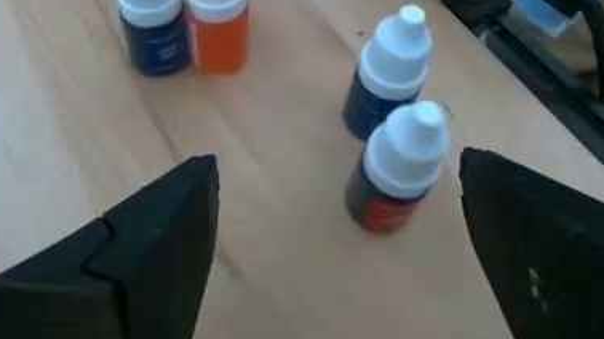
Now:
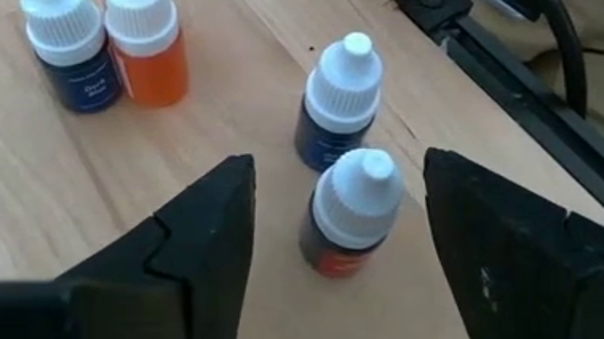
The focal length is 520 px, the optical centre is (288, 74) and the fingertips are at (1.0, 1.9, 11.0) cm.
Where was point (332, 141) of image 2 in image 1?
[381, 108]
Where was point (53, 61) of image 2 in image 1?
[137, 22]
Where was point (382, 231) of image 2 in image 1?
[430, 178]
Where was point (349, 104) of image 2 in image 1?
[400, 71]
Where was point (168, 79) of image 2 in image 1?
[232, 48]
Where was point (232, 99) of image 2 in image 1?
[286, 73]
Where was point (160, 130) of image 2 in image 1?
[222, 95]
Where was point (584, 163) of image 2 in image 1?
out of view
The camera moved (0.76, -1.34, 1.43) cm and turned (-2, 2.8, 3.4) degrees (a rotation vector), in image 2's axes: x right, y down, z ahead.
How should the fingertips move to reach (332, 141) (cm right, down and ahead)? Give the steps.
Match in image 1: (381, 108)
Lens distortion: small
Corrected for the turn = (381, 108) rotated by (2, -2.8, -3.4) degrees = (356, 85)
Disparity in y = 85 - 141 = -56 px
Pixels from centre = 85 - 74 = 11 px
Depth = (focal length * move down - pixels from centre * move ahead) / disparity = (520 * (-1.34) - 11 * 1.43) / (-56) = (-696.8 - 15.73) / (-56) = -712.53 / (-56) = 12.7 cm
Right of the camera = (x - centre x) * depth / focal length = (332 - 288) * 12.7 / 520 = 1.1 cm
Down from the camera = (y - centre y) * depth / focal length = (141 - 74) * 12.7 / 520 = 1.6 cm
Offset = (right, down, depth) - fingertips = (1.1, 1.6, 12.7) - (1.0, 1.9, 11.0) = (0.1, -0.3, 1.7) cm
Between the fingers? no
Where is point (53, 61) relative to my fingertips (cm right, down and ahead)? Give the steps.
Match in image 1: (137, 22)
Lens distortion: small
Corrected for the turn = (137, 22) rotated by (2, -2.8, -3.4) degrees = (105, 13)
Disparity in x = 105 - 53 = 52 px
Pixels from centre = 105 - 288 = -183 px
Depth = (focal length * move right - pixels from centre * move ahead) / disparity = (520 * 0.76 - (-183) * 1.43) / 52 = (395.2 - (-261.69)) / 52 = 656.89 / 52 = 12.6 cm
Right of the camera = (x - centre x) * depth / focal length = (53 - 288) * 12.6 / 520 = -5.7 cm
Down from the camera = (y - centre y) * depth / focal length = (61 - 74) * 12.6 / 520 = -0.3 cm
Offset = (right, down, depth) - fingertips = (-5.7, -0.3, 12.6) - (1.0, 1.9, 11.0) = (-6.7, -2.2, 1.6) cm
Between the fingers? no
